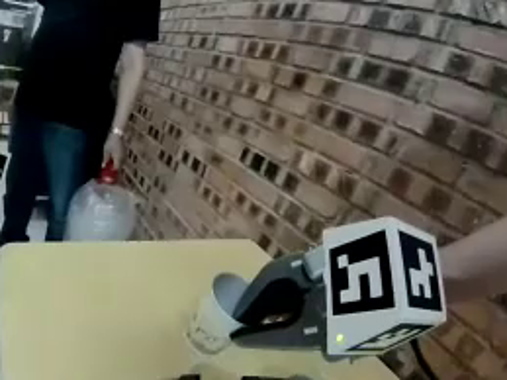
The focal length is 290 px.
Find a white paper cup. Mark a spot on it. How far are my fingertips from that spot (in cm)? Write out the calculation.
Where the fingertips would meet: at (235, 372), depth ≈ 11.0 cm
White paper cup: at (208, 328), depth ≈ 31.9 cm
Forward = object depth - fingertip depth = 31.9 - 11.0 = 20.9 cm
Right of the fingertips ≈ -1.6 cm
Down from the fingertips ≈ 4.8 cm
Straight-line distance = √(forward² + right² + down²) = √(20.9² + (-1.6)² + 4.8²) = 21.5 cm
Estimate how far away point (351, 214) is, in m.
0.598
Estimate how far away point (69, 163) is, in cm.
100.8
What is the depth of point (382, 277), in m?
0.174
